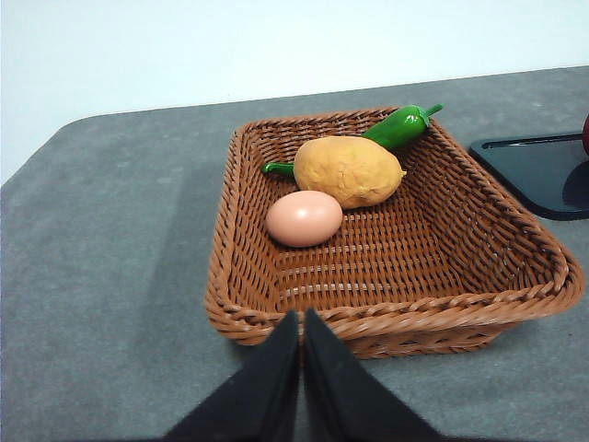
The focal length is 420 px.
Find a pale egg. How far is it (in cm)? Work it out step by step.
Location: (304, 218)
Endpoints: (265, 219), (341, 219)
Span in the image = 341 - 265 = 76 px
Real span ≈ 5.8 cm
Depth = focal length * real span / span in the image = 420 * 5.8 / 76 = 32.1 cm
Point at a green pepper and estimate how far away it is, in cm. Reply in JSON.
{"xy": [396, 127], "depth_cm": 38.7}
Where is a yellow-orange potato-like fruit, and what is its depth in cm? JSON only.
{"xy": [350, 169], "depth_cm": 33.6}
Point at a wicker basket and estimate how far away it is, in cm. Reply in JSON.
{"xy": [515, 267], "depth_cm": 24.9}
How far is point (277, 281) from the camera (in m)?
0.30
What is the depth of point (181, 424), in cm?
7.2
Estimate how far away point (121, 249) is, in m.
0.36
